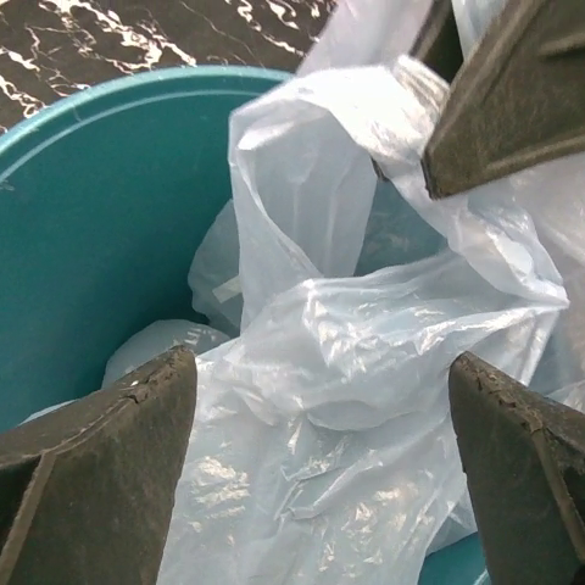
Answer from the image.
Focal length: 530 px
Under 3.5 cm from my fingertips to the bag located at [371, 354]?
yes
